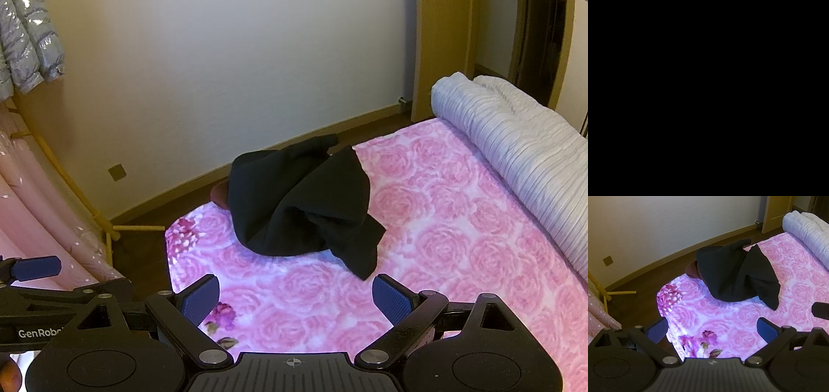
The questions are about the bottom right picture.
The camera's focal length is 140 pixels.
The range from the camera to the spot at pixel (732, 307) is 537 mm.
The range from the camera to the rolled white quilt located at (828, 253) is 585 mm.
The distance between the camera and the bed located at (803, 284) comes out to 594 mm.
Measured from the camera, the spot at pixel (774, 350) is 69 mm away.
